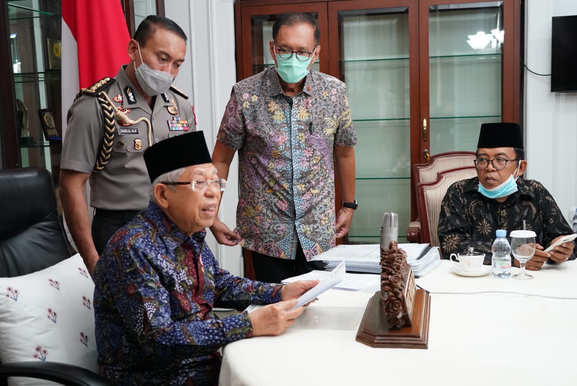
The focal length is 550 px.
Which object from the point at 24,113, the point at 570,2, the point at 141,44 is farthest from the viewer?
the point at 570,2

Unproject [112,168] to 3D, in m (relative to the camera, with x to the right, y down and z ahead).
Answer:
(-0.66, -0.09, 2.07)

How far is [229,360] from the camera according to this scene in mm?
1218

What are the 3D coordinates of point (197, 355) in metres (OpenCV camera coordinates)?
(-0.23, 0.41, 1.39)

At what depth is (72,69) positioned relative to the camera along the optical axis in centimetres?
267

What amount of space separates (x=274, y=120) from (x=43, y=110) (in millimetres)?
1216

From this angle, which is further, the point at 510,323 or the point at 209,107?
the point at 209,107

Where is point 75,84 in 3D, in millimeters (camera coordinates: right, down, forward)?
(-1020, -521, 2662)

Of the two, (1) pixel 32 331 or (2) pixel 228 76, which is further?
(2) pixel 228 76

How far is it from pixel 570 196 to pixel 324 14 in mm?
1953

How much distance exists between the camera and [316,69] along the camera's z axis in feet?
12.5

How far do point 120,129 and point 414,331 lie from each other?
1340 millimetres

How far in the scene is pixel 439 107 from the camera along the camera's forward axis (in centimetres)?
370

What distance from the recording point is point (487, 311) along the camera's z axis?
144 centimetres

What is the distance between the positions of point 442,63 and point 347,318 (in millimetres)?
2698

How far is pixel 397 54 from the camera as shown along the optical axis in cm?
373

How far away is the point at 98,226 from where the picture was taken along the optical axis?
212cm

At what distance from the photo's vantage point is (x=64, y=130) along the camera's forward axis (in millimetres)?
2674

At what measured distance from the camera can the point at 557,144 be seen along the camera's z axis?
344cm

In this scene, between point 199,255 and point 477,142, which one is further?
point 477,142

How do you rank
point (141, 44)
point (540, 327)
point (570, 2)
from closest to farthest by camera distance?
point (540, 327)
point (141, 44)
point (570, 2)

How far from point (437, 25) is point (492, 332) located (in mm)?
2794

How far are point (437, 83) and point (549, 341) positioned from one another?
8.93 ft
